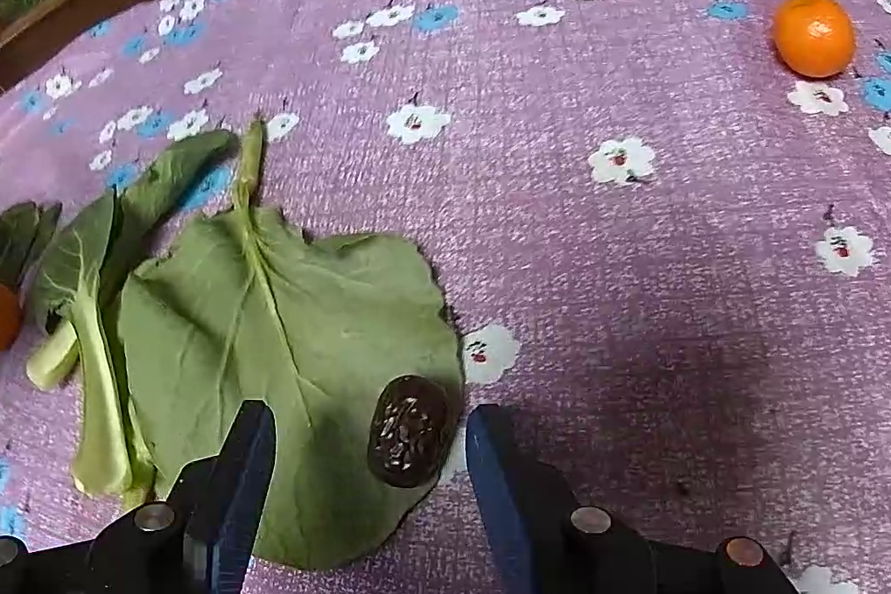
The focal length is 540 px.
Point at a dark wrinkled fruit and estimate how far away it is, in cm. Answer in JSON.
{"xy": [408, 429], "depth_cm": 12.0}
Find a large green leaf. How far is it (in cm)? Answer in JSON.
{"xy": [278, 345], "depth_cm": 16.0}
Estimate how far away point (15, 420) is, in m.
0.19
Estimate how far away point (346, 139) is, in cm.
21.3
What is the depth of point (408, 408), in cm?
12.2
